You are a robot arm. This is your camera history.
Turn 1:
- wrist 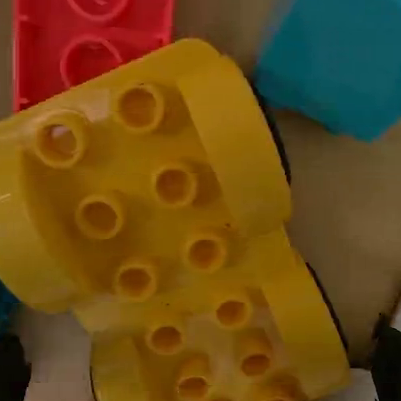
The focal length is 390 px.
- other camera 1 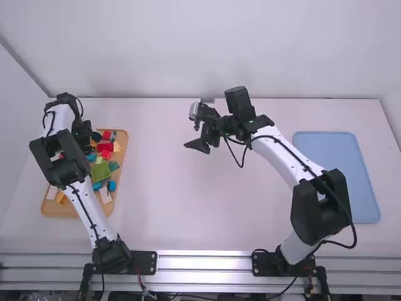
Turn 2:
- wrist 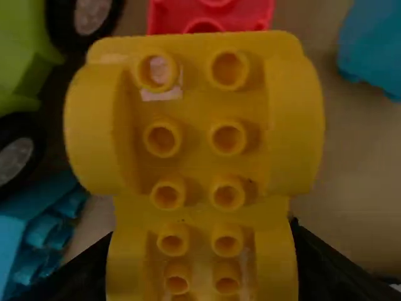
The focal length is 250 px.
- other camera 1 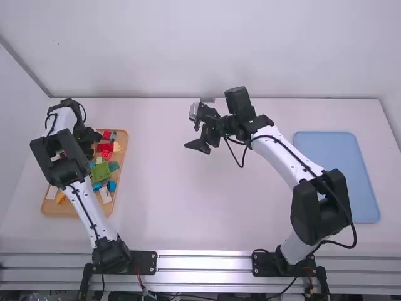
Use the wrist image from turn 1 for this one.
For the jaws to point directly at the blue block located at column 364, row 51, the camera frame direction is up.
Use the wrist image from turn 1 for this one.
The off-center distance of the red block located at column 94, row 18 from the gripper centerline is 0.022 m to the left.
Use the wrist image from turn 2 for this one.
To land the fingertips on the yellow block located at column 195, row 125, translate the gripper 0.003 m to the left, 0.052 m up and 0.014 m back.
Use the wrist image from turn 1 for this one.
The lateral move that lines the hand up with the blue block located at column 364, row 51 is 0.033 m to the right.
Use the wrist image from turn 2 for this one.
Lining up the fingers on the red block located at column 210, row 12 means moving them 0.001 m to the right and 0.078 m up.
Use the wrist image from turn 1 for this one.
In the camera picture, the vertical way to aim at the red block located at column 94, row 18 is up.
